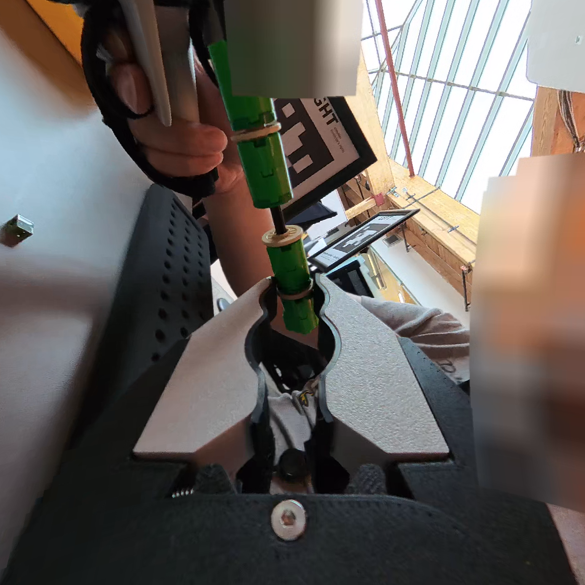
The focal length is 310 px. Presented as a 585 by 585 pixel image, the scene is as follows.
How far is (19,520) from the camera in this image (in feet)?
0.357

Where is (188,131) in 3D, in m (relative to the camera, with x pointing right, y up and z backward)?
(-0.058, 0.090, -0.179)

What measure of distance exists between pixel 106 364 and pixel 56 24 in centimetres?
40.8

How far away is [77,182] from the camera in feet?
0.835

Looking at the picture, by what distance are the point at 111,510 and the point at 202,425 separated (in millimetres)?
21

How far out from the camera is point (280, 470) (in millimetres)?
292

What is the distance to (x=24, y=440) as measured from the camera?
0.407 feet

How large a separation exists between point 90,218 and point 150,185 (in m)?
0.146

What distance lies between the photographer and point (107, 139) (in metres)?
0.350

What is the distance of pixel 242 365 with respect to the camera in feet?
0.277

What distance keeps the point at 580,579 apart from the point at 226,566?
35.5 centimetres

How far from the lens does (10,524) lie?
106mm

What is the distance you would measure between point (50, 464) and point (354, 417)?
137mm

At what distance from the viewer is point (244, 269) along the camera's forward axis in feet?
1.069

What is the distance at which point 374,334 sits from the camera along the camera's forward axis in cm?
9.5

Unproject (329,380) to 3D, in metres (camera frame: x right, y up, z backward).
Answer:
(0.010, -0.023, -0.079)

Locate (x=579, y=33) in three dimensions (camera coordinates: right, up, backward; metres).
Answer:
(1.497, 1.340, -1.630)

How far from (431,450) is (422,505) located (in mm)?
14
